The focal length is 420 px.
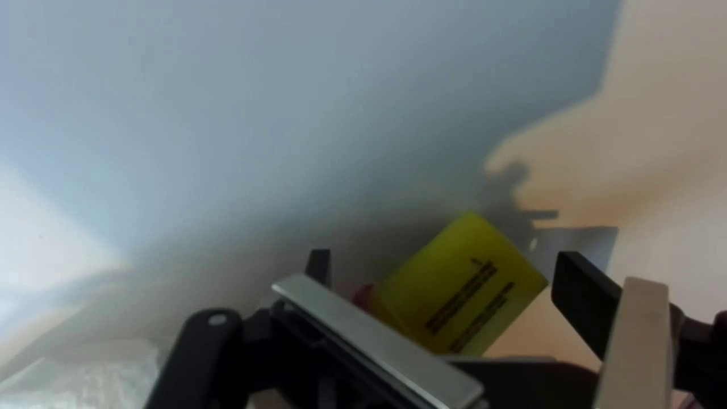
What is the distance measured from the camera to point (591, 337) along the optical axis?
137 mm

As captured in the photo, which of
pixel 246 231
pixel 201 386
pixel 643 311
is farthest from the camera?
pixel 246 231

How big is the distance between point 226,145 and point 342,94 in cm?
4.4

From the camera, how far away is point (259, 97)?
5.43 inches

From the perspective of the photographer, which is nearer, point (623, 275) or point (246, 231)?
point (246, 231)

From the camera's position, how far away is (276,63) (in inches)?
5.25

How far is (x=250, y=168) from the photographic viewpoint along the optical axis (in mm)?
149

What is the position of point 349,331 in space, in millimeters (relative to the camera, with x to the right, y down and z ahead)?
(-4, 28, 94)

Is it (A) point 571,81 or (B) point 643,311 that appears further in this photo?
(A) point 571,81

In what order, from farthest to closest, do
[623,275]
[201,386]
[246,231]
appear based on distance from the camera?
[623,275] → [246,231] → [201,386]

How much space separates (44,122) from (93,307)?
0.252ft

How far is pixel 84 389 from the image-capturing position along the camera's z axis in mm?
148

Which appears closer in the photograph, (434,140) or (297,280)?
(297,280)

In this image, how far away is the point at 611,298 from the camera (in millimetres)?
126

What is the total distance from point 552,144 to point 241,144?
4.47 inches

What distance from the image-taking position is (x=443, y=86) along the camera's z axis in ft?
0.464

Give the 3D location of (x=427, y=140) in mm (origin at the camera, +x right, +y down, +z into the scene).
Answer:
(23, -24, 150)

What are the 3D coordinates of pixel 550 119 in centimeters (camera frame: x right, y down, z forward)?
(6.7, -3.2, 15.1)

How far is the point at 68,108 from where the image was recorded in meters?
0.134

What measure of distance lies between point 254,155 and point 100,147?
51mm

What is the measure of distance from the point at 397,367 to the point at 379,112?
0.089 meters

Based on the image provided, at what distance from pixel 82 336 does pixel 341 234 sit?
11.9 centimetres

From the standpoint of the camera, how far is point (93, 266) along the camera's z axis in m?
0.162
